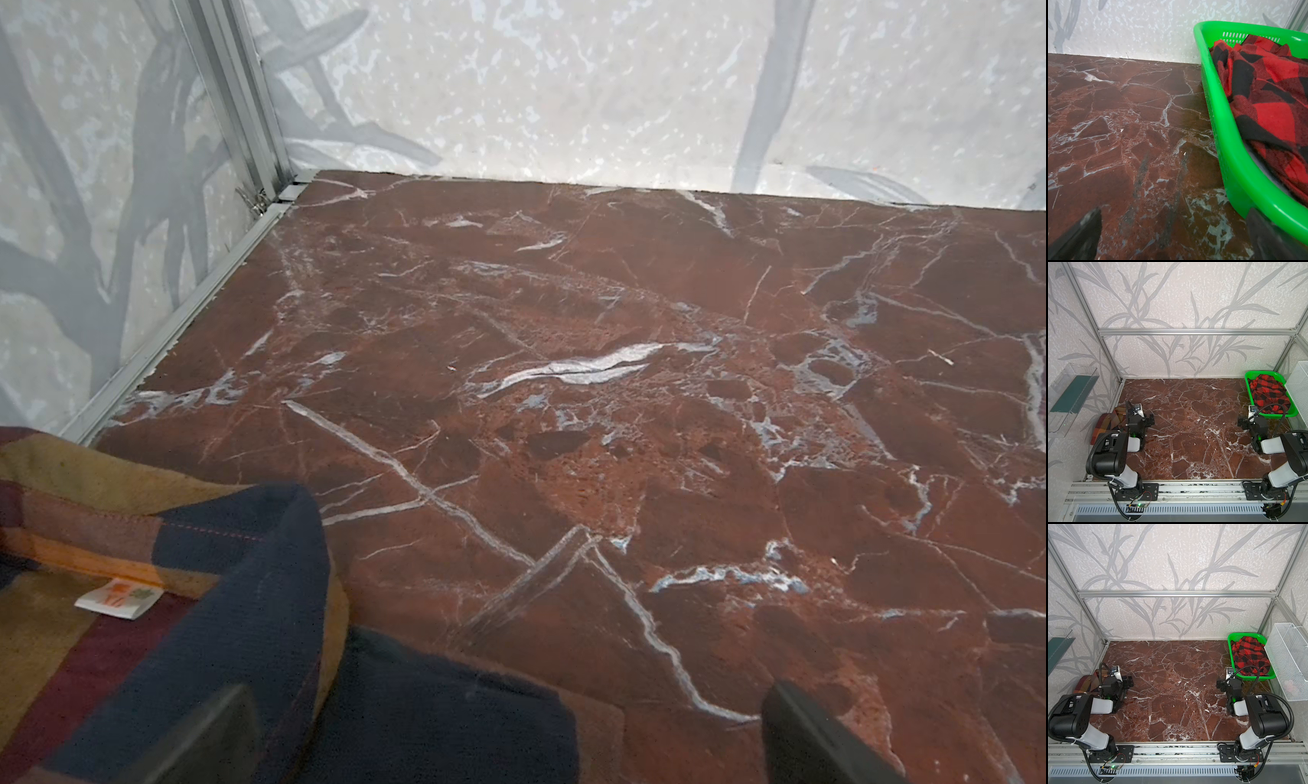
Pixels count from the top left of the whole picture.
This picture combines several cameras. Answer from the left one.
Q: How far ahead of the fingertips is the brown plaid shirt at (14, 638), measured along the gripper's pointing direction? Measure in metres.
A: 0.048 m
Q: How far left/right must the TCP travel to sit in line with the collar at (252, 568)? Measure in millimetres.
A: Left by 68 mm
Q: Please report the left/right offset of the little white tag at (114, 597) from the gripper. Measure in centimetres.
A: Left by 12.0 cm
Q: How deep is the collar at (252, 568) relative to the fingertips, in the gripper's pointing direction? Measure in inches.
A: 1.9 in
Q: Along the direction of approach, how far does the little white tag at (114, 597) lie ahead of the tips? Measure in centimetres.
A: 5.9 cm
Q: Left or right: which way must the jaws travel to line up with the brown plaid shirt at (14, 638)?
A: Left
